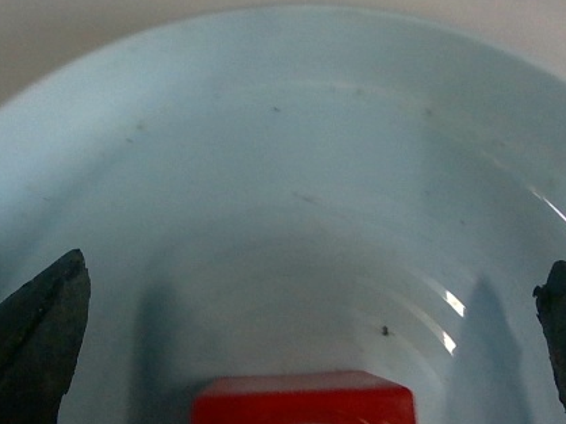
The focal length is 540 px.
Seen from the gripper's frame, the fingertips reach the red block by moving 0.3 centimeters left, 0.9 centimeters down and 2.5 centimeters back.
